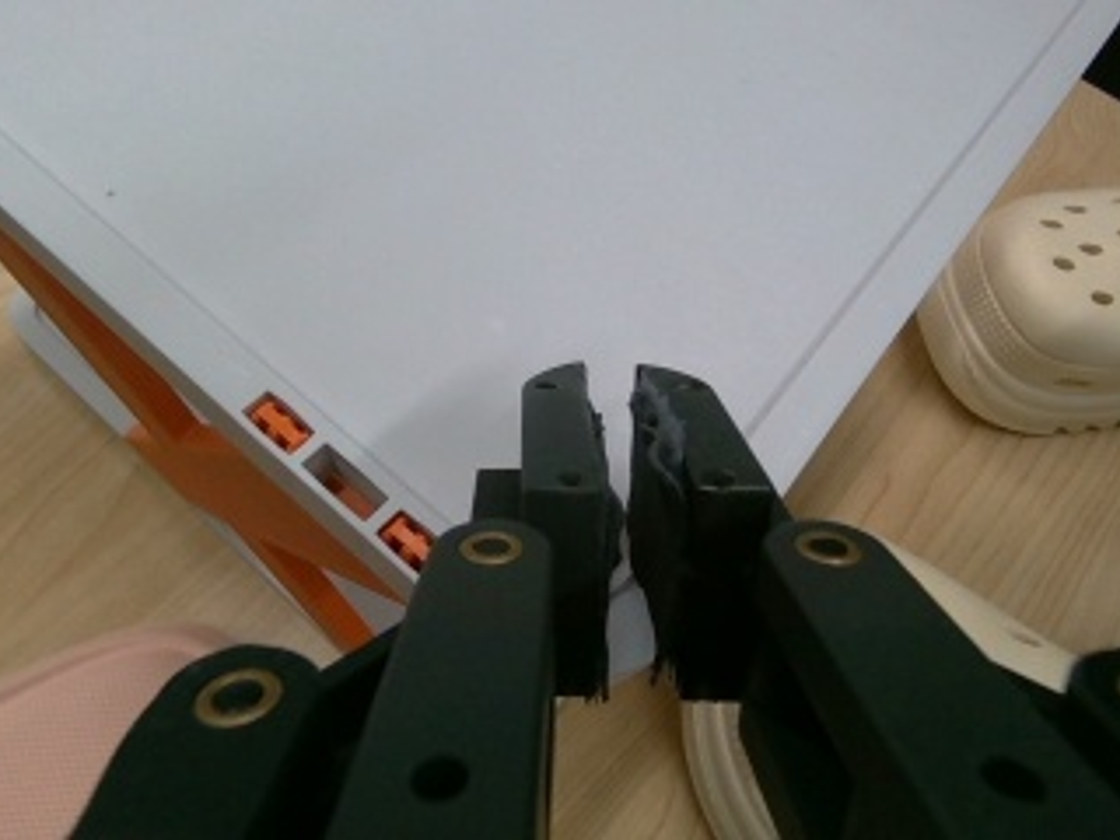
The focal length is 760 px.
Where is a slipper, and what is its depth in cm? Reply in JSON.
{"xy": [1100, 309], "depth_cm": 28.6}
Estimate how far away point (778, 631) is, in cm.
6.9
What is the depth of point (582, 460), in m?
0.081
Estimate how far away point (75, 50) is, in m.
0.127
